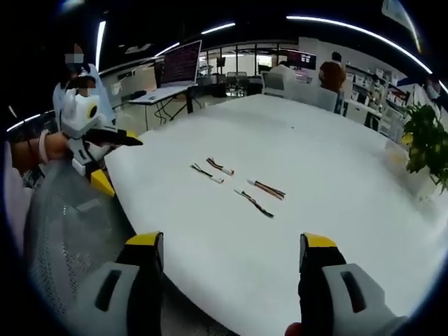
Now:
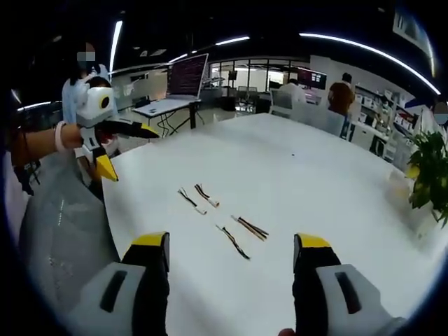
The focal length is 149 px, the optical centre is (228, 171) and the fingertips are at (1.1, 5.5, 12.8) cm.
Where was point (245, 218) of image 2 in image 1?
[261, 181]
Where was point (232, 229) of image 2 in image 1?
[250, 193]
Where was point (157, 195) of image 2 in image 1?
[170, 172]
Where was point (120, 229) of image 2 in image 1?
[135, 209]
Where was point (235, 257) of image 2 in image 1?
[257, 216]
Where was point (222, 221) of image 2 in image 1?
[240, 186]
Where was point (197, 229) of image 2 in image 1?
[217, 196]
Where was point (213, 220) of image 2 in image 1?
[231, 186]
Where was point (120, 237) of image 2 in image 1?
[137, 217]
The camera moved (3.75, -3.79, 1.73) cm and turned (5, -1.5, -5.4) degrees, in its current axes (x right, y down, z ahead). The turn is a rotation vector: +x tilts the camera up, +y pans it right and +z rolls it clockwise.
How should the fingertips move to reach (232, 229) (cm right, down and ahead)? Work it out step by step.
Match in image 1: (250, 193)
Lens distortion: small
With the camera's turn undone = (250, 193) rotated by (-5, 1.5, 5.4) degrees = (252, 209)
Disparity in x = 252 − 232 = 20 px
Pixels from centre = 252 − 228 = 24 px
Depth = (focal length × move right − pixels from centre × move ahead) ÷ disparity = (149 × 3.75 − 24 × 1.73) ÷ 20 = (558.75 − 41.52) ÷ 20 = 517.23 ÷ 20 = 25.9 cm
Right of the camera ≈ 0.6 cm
Down from the camera ≈ 10.9 cm
From the fingertips = (right, down, depth) − fingertips = (0.6, 10.9, 25.9) − (1.1, 5.5, 12.8) = (-0.5, 5.4, 13.1) cm
Between the fingers? no
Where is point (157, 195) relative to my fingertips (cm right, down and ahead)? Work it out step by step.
Match in image 1: (170, 172)
Lens distortion: too large to triangulate
Depth by eye ≈ 32.5 cm
Right of the camera ≈ -17.1 cm
Down from the camera ≈ 5.9 cm
From the fingertips = (right, down, depth) − fingertips = (-17.1, 5.9, 32.5) − (1.1, 5.5, 12.8) = (-18.2, 0.4, 19.7) cm
Between the fingers? no
